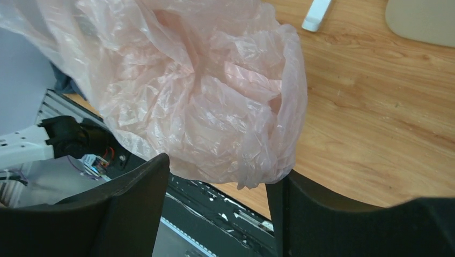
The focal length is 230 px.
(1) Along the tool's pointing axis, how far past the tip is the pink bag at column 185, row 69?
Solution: 3.4 centimeters
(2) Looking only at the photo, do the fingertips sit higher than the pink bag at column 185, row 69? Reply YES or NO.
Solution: NO
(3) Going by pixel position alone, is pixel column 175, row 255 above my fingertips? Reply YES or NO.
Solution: NO
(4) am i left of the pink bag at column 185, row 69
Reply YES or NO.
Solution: NO
